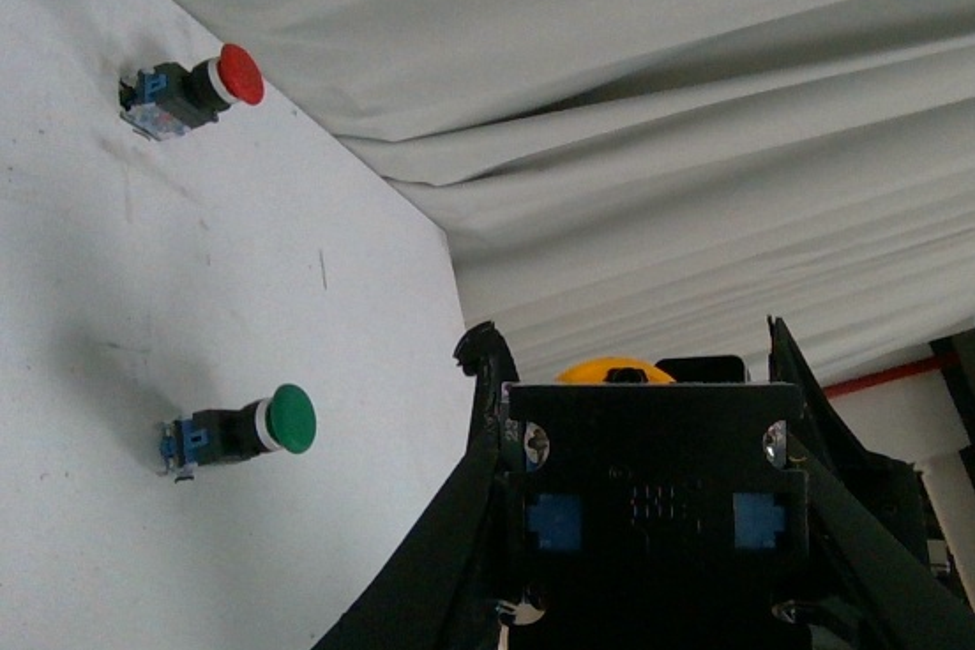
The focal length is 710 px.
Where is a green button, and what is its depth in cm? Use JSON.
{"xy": [292, 424], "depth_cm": 37.4}
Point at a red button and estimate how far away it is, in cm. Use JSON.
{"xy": [237, 68], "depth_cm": 42.2}
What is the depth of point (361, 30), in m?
0.56
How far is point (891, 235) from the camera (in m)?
1.18
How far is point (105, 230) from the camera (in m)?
0.38
